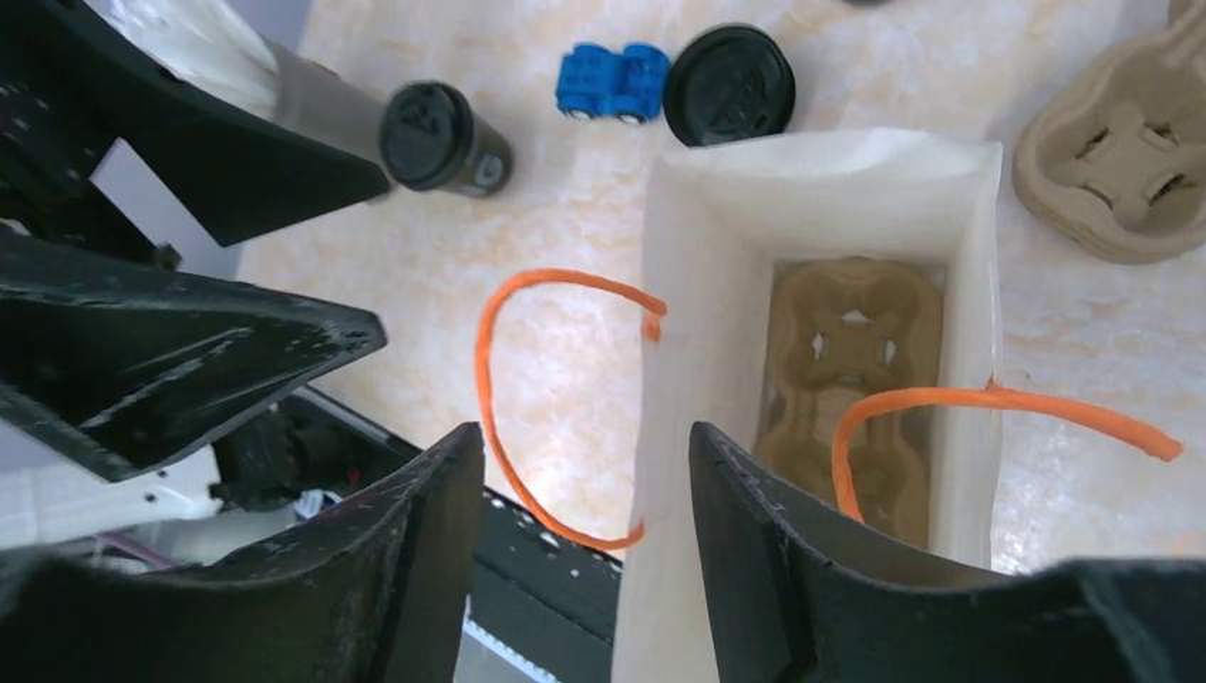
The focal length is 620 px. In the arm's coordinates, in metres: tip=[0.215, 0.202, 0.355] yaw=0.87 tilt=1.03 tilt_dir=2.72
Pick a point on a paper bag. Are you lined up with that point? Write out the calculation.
Paper bag: pixel (844, 192)
Going straight down, the gripper lands at: (781, 417)
Error right in the picture ≈ 0.056 m
Error up in the picture ≈ 0.089 m
Picture right, in the arm's axes = (cos(yaw), sin(yaw)) = (cos(0.87), sin(0.87)) = (0.645, 0.764)
Picture up, in the arm's axes = (-sin(yaw), cos(yaw)) = (-0.764, 0.645)
Move = error right × picture right + error up × picture up = 0.056 × (0.645, 0.764) + 0.089 × (-0.764, 0.645) = (-0.032, 0.100) m
Goal = tip + move = (0.215, 0.202) + (-0.032, 0.100) = (0.183, 0.302) m
Length of the move = √((-0.032)² + 0.100²) = 0.105 m
Lined up (within 0.02 m)? 0.105 ≥ 0.02, so no
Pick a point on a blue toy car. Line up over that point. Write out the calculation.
Blue toy car: pixel (609, 84)
Going straight down, the gripper lands at: (781, 417)
Error right in the picture ≈ -0.126 m
Error up in the picture ≈ 0.269 m
Picture right, in the arm's axes = (cos(yaw), sin(yaw)) = (cos(0.87), sin(0.87)) = (0.645, 0.764)
Picture up, in the arm's axes = (-sin(yaw), cos(yaw)) = (-0.764, 0.645)
Move = error right × picture right + error up × picture up = -0.126 × (0.645, 0.764) + 0.269 × (-0.764, 0.645) = (-0.287, 0.077) m
Goal = tip + move = (0.215, 0.202) + (-0.287, 0.077) = (-0.072, 0.279) m
Length of the move = √((-0.287)² + 0.077²) = 0.297 m
Lined up to begin with (within 0.02 m)? 0.297 ≥ 0.02, so no
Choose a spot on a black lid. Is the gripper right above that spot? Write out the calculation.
Black lid: pixel (730, 84)
Going straight down, the gripper lands at: (781, 417)
Error right in the picture ≈ -0.026 m
Error up in the picture ≈ 0.241 m
Picture right, in the arm's axes = (cos(yaw), sin(yaw)) = (cos(0.87), sin(0.87)) = (0.645, 0.764)
Picture up, in the arm's axes = (-sin(yaw), cos(yaw)) = (-0.764, 0.645)
Move = error right × picture right + error up × picture up = -0.026 × (0.645, 0.764) + 0.241 × (-0.764, 0.645) = (-0.201, 0.136) m
Goal = tip + move = (0.215, 0.202) + (-0.201, 0.136) = (0.014, 0.338) m
Length of the move = √((-0.201)² + 0.136²) = 0.243 m
Lined up (within 0.02 m)? 0.243 ≥ 0.02, so no
